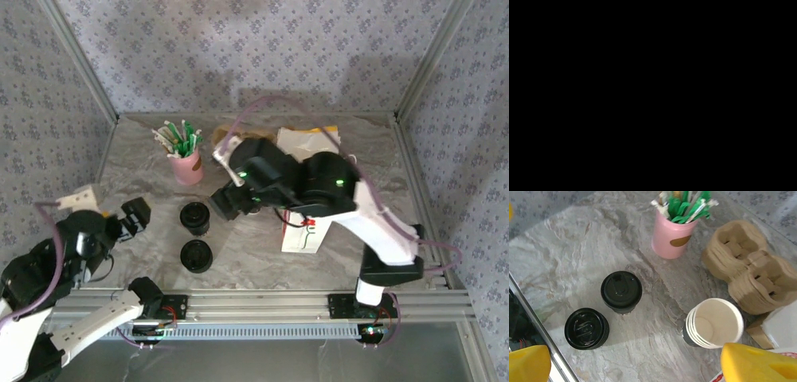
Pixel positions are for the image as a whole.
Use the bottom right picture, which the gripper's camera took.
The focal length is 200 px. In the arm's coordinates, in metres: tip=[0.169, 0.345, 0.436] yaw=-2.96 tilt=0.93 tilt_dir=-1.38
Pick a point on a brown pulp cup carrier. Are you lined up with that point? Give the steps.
Brown pulp cup carrier: at (748, 271)
Going straight down, the gripper lands at: (638, 377)
Offset right in the image ≈ 0.237 m
Offset up in the image ≈ 0.196 m
Image right, in the arm's axes = (cos(yaw), sin(yaw)) = (cos(-2.96), sin(-2.96)) = (-0.984, -0.181)
Image up, in the arm's axes = (-sin(yaw), cos(yaw)) = (0.181, -0.984)
Move = offset right × image right + offset up × image up = 0.237 × (-0.984, -0.181) + 0.196 × (0.181, -0.984) = (-0.198, -0.236) m
Goal = tip + move = (0.169, 0.345) + (-0.198, -0.236) = (-0.029, 0.109) m
Distance to move = √((-0.198)² + (-0.236)²) = 0.308 m
Lined up (within 0.02 m)? 0.308 ≥ 0.02, so no
